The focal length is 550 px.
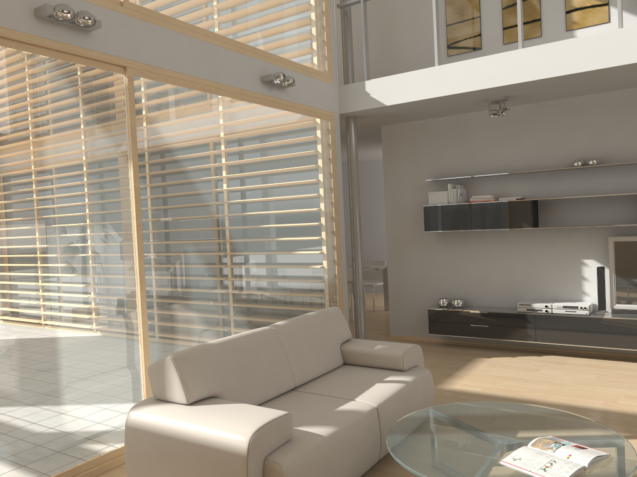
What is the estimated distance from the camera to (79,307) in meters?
3.46

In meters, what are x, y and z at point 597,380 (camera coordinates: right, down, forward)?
(2.48, 1.27, 4.95)

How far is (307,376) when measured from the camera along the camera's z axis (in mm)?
3807

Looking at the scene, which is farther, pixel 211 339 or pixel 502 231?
pixel 502 231

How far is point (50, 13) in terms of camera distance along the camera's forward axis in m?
3.20

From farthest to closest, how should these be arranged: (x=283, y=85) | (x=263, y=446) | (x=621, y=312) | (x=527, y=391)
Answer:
(x=621, y=312) → (x=283, y=85) → (x=527, y=391) → (x=263, y=446)

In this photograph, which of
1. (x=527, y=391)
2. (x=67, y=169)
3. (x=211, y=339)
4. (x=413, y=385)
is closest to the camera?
(x=67, y=169)

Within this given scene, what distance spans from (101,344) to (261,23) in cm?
311

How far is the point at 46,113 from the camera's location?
3.31 meters

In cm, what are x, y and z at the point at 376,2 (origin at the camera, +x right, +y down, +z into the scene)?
(73, -297, 696)

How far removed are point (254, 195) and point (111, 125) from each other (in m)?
1.47

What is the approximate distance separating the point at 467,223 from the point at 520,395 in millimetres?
2122

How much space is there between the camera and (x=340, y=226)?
6.04 m

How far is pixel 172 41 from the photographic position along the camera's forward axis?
4105 millimetres

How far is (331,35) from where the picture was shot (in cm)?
598

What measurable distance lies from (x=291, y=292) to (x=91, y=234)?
218 cm

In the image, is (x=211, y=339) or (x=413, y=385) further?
(x=211, y=339)

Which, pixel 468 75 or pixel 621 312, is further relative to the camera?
pixel 621 312

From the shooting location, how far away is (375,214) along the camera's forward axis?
11.4m

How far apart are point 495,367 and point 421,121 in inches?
118

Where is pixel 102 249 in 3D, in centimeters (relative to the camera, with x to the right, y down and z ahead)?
(-140, 7, 360)

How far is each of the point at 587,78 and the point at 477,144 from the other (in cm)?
155

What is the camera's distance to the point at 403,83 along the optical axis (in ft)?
18.5
